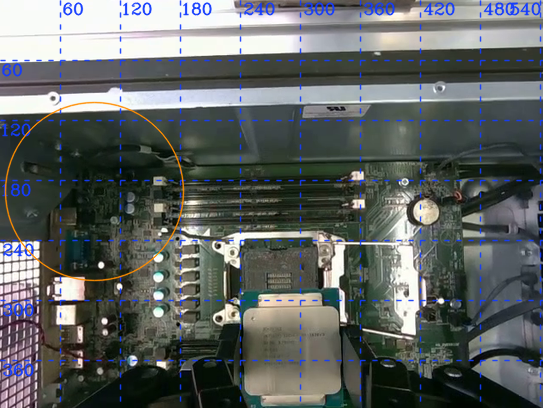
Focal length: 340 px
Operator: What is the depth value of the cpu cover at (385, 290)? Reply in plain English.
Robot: The depth is 26.0 cm.
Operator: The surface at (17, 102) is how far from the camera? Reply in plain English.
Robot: It's roughly 12.2 cm from the lens.
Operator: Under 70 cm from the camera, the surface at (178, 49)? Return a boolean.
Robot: true
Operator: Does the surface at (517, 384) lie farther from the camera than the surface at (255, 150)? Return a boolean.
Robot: true
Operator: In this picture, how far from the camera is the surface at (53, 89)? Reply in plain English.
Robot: 12.2 cm, roughly.
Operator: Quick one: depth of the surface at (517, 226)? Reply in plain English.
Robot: It's 27.3 cm away.
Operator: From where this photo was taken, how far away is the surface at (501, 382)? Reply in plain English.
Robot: 26.7 cm or so.
